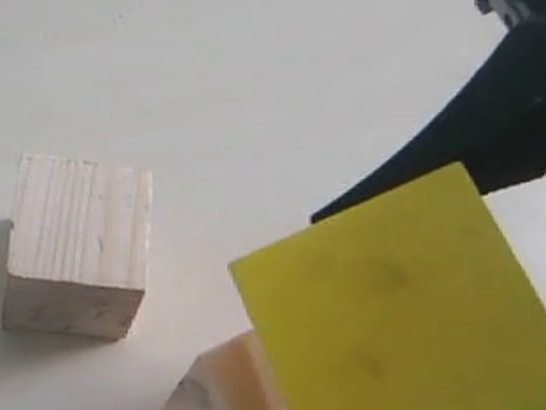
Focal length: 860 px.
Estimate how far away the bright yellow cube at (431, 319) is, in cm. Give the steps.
Real size ≈ 5.6 cm
Edge pixels: (282, 388), (526, 277)
Apparent size = √((526 - 282)² + (388 - 277)²) = 268 px
Distance = focal length × real size / apparent size = 860 × 5.6 / 268 = 18.0 cm
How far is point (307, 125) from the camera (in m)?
0.406
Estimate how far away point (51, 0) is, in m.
0.408
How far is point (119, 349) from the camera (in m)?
0.339
